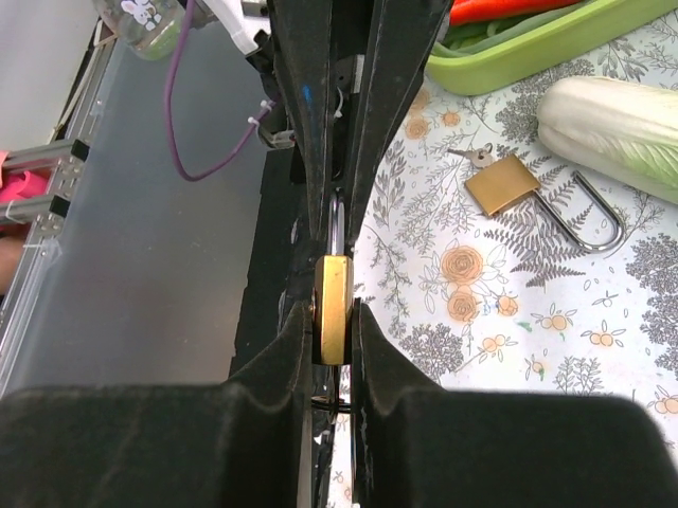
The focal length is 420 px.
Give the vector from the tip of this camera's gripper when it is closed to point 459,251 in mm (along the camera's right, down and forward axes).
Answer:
(119, -26, 261)

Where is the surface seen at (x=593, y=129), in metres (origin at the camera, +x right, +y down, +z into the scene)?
(0.209, -0.106, 0.338)

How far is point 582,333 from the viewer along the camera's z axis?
346 millimetres

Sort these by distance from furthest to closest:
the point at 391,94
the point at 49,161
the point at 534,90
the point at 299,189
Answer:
1. the point at 49,161
2. the point at 299,189
3. the point at 534,90
4. the point at 391,94

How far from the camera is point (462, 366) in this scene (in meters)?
0.373

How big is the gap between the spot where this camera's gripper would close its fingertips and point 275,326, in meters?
0.320

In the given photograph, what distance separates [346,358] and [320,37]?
0.292 feet

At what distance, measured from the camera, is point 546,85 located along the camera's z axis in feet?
1.432

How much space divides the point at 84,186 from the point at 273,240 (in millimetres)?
409

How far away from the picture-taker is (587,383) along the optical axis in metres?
0.333

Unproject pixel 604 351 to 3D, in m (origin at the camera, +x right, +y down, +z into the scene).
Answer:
(0.216, 0.076, 0.336)

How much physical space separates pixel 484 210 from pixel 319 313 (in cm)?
33.6

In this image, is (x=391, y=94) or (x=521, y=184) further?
(x=521, y=184)

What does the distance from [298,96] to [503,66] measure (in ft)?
1.182

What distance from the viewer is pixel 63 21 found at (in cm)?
204.0

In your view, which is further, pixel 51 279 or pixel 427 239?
pixel 51 279

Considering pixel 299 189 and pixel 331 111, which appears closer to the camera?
pixel 331 111

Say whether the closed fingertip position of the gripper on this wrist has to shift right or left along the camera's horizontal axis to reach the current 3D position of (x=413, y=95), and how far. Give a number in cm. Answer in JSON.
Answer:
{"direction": "right", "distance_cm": 2.4}

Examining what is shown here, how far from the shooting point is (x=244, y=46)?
413mm

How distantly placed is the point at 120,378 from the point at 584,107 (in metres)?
0.579

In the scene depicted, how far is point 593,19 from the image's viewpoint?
37.5 cm

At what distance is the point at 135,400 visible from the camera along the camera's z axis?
34mm

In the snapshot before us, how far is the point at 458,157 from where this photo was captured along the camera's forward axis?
446 mm

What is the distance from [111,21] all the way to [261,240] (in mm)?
508

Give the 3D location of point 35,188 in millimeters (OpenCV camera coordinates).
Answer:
(-540, -124, 731)

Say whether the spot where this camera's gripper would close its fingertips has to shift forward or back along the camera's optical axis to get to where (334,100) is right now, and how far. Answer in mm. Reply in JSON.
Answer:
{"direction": "back", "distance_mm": 26}

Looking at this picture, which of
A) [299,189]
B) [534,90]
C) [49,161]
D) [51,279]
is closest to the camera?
[534,90]
